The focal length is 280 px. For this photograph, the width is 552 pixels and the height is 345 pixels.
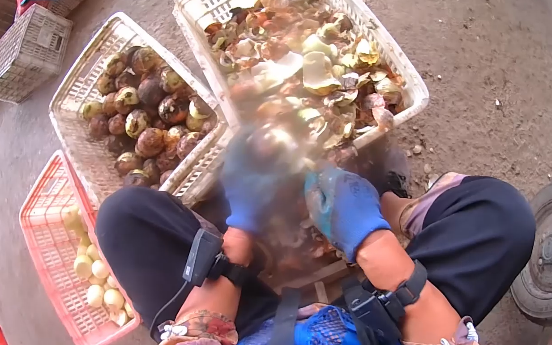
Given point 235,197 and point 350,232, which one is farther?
point 235,197

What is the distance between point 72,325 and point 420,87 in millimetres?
1047

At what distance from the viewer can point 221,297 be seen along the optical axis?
327 mm

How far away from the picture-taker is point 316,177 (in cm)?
33.7

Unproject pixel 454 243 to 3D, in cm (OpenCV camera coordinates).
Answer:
(22.1, 8.0, 28.1)

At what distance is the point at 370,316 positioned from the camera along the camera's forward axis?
0.254 metres

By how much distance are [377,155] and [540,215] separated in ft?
1.703

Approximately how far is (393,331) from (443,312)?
6.6 cm

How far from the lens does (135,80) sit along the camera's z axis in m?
0.660

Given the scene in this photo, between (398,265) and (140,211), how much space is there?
33.1 centimetres

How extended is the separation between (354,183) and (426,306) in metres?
0.170

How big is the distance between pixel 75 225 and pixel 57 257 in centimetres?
13.9

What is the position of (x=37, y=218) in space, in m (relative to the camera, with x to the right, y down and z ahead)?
(-0.794, 0.112, 0.651)

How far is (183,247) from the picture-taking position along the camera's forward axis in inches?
13.01

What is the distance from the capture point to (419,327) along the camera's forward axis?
0.247 meters

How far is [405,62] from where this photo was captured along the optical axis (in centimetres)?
43.0

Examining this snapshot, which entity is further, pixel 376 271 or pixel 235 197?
pixel 235 197

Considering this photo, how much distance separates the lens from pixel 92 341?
0.565 m

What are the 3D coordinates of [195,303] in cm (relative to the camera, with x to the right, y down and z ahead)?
(-10.8, 17.1, 32.5)

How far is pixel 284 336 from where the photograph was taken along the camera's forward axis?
0.296 metres
